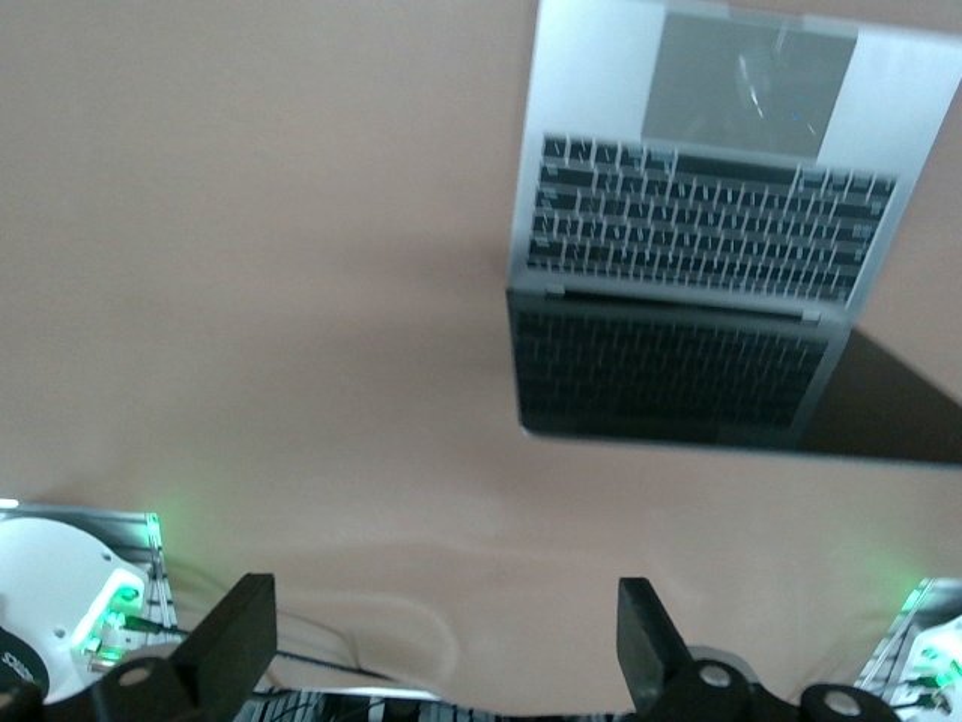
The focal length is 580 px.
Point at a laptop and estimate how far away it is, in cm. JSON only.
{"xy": [723, 157], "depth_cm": 43.1}
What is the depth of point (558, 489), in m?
0.573
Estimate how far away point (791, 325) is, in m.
0.480
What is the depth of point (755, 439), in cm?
32.7
